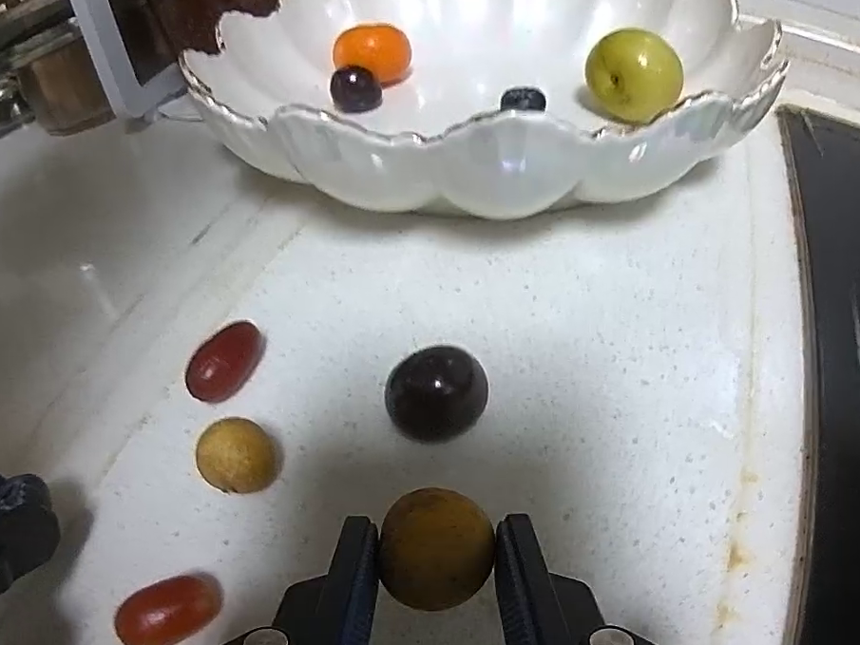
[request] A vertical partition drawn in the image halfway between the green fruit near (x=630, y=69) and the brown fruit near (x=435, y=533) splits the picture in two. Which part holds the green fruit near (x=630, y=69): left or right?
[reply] Right
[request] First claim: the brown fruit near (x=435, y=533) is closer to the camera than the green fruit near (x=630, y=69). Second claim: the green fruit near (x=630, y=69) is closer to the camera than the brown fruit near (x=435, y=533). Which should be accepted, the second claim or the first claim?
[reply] The first claim
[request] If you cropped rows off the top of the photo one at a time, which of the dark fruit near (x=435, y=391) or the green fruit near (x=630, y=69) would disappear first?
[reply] The green fruit
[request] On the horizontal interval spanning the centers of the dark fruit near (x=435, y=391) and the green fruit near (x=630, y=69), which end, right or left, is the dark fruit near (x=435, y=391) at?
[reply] Left
